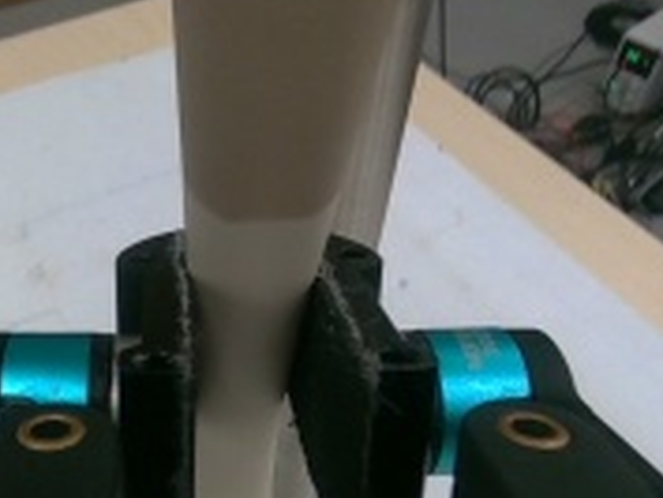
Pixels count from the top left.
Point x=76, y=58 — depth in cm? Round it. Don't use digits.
Sixty centimetres

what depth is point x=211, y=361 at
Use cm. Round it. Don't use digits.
Nine centimetres

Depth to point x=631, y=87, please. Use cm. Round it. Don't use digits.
One hundred seventy-two centimetres

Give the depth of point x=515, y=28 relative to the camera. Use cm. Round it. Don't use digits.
Two hundred two centimetres

